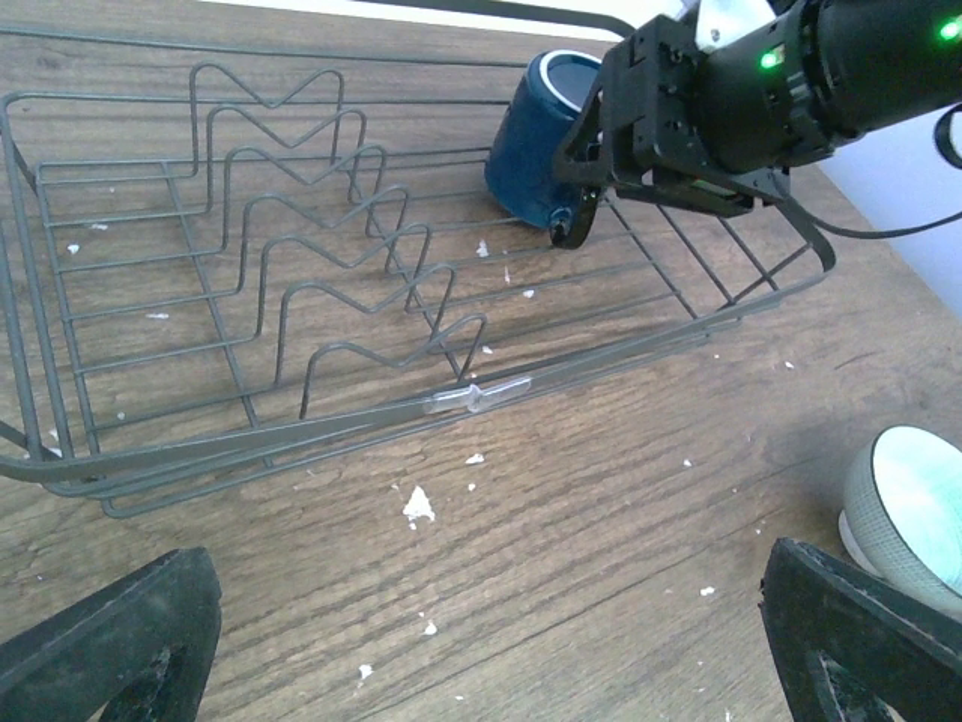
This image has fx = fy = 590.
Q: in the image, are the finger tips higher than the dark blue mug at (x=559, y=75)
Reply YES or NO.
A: NO.
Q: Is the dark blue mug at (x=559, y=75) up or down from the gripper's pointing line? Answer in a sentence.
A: For pointing at the dark blue mug at (x=559, y=75), the required vertical shift in the tool frame is up.
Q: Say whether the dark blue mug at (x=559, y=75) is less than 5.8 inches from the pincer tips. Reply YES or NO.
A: NO
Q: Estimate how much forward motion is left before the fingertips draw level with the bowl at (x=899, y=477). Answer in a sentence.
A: The approach-axis offset between the TCP and the bowl at (x=899, y=477) is 0.248 meters.
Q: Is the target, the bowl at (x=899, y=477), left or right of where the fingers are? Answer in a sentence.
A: The lateral correction needed for the bowl at (x=899, y=477) is to the right.
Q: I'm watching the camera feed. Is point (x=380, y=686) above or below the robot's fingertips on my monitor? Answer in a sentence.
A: In the image, point (x=380, y=686) is below the robot's fingertips.
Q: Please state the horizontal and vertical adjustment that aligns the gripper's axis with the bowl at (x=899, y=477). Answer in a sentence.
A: In the tool frame, pointing the fingers straight at the bowl at (x=899, y=477) calls for a shift of 0.272 meters right and 0.158 meters down.
